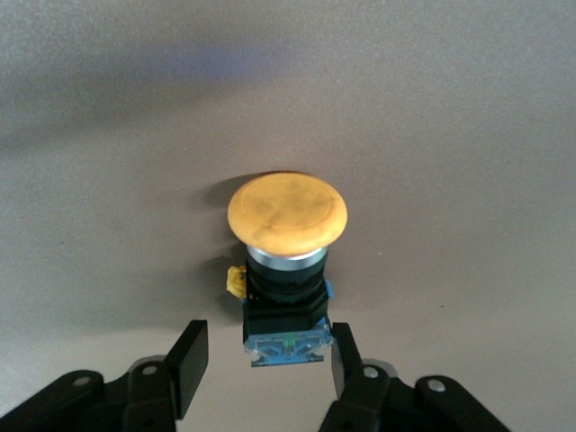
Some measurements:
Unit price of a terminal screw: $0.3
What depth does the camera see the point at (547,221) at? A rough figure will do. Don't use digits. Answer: Sixteen centimetres
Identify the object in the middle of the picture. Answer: It is a push button with a yellow-orange mushroom-shaped head and a black body.
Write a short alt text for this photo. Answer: A yellow-orange mushroom-head push button lies on a plain grey surface near two black gripper fingers.
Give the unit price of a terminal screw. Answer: The unit price of a terminal screw is $0.3.
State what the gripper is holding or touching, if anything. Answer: Nothing clearly held
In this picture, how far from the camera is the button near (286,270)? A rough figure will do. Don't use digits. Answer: Eleven centimetres
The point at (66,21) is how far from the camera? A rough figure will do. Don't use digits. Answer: Nine centimetres
